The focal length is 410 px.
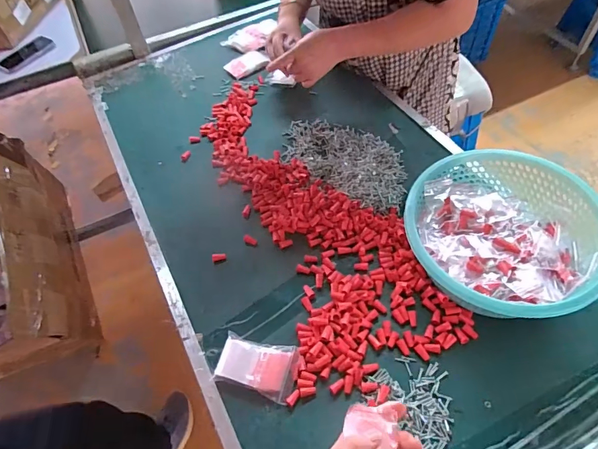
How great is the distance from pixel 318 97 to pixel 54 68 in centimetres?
71.7

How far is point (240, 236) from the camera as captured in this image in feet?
2.367

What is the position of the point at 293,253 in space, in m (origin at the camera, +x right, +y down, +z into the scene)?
(-0.009, 0.050, 0.694)

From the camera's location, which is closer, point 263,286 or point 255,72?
point 263,286

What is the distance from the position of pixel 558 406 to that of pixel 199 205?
63.4 centimetres

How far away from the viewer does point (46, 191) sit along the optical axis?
1.287 meters

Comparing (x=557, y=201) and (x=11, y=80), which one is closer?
(x=557, y=201)

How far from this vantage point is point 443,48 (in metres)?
0.919

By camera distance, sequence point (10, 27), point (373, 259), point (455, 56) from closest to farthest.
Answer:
point (373, 259), point (455, 56), point (10, 27)

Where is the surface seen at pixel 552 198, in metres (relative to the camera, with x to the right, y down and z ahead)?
(0.396, -0.040, 0.639)

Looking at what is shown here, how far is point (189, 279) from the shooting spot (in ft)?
2.259

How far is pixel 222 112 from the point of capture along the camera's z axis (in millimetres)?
909

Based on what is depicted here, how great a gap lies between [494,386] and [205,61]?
0.952 metres

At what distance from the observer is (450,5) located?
0.706 metres

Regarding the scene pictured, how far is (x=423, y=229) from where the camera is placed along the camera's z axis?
0.623 m

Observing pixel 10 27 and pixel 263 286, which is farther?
pixel 10 27

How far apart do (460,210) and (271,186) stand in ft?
1.096

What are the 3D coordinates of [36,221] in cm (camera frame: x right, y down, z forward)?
(-76.2, -0.9, 118.9)

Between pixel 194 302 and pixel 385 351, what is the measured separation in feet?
1.012

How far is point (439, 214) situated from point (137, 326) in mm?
1254

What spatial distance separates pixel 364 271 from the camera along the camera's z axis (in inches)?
26.24

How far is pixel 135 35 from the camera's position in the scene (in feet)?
3.452

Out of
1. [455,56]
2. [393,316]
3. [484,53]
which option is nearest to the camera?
[393,316]
